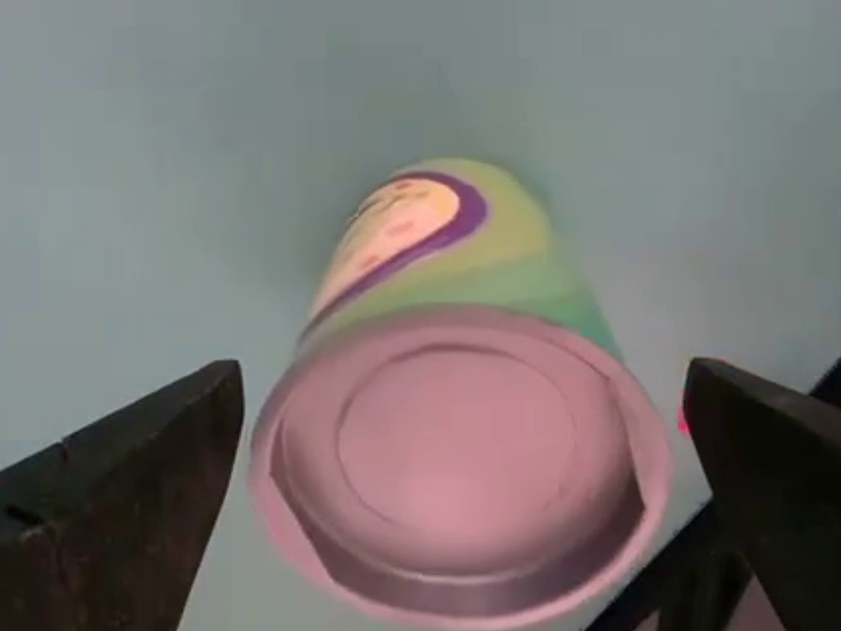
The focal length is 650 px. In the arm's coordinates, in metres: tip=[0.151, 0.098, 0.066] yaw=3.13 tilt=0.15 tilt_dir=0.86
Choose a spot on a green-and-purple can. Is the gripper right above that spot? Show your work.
Green-and-purple can: at (453, 436)
Where the gripper would land: (481, 395)
Error right in the picture ~ -0.004 m
Error up in the picture ~ -0.003 m
Picture right, in the arm's axes = (cos(yaw), sin(yaw)) = (cos(3.13), sin(3.13)) = (-1.000, 0.012)
Picture up, in the arm's axes = (-sin(yaw), cos(yaw)) = (-0.012, -1.000)
Move = error right * picture right + error up * picture up = -0.004 * (-1.000, 0.012) + (-0.003) * (-0.012, -1.000) = (0.004, 0.003) m
New position = tip + move = (0.151, 0.098) + (0.004, 0.003) = (0.155, 0.101) m
Length of the move = sqrt(0.004**2 + 0.003**2) = 0.005 m
Lined up (within 0.02 m)? 0.005 < 0.02, so yes
